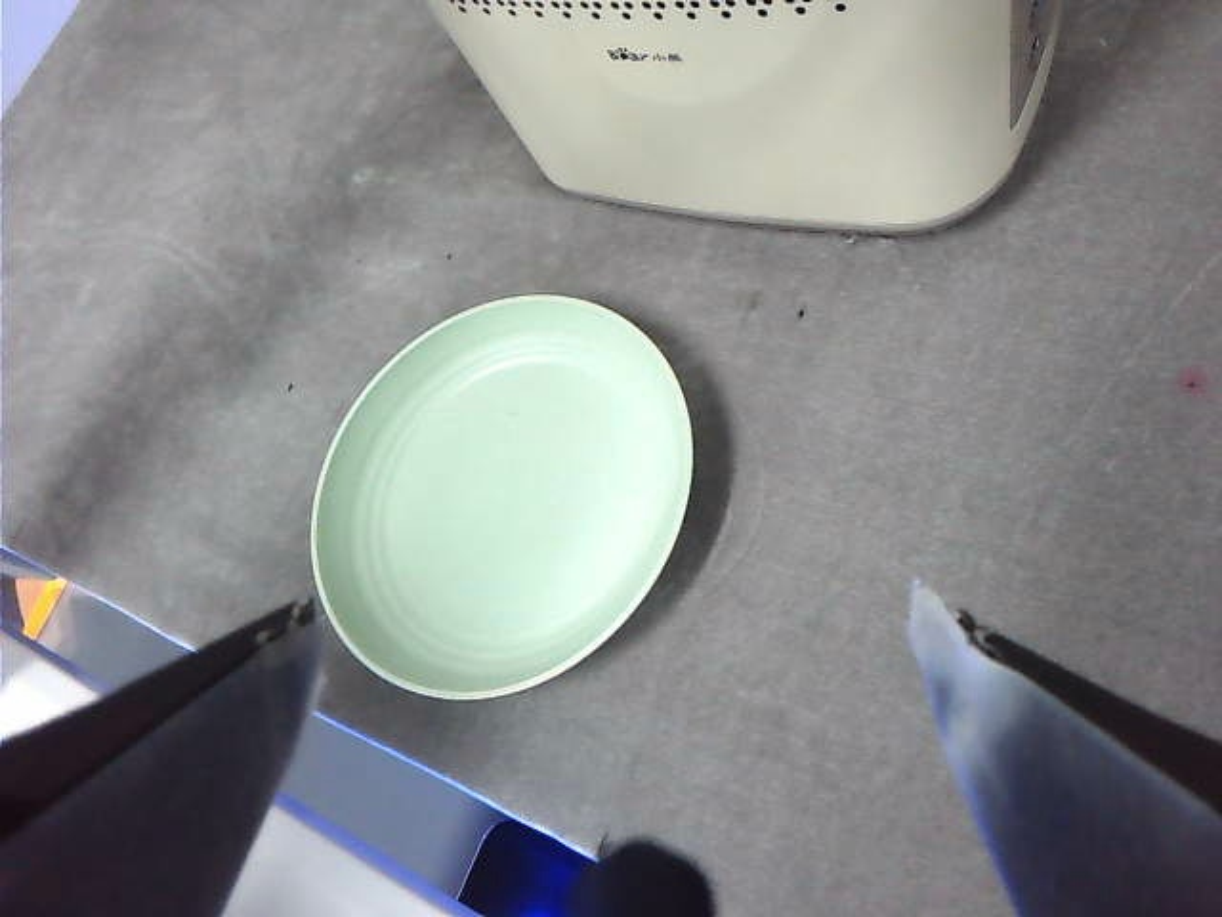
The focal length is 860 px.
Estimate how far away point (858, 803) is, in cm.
31.9
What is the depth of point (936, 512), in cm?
34.7
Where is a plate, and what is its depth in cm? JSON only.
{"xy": [506, 476], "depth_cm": 42.1}
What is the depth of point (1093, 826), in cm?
9.3
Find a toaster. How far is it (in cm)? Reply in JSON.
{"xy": [875, 115], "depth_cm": 32.1}
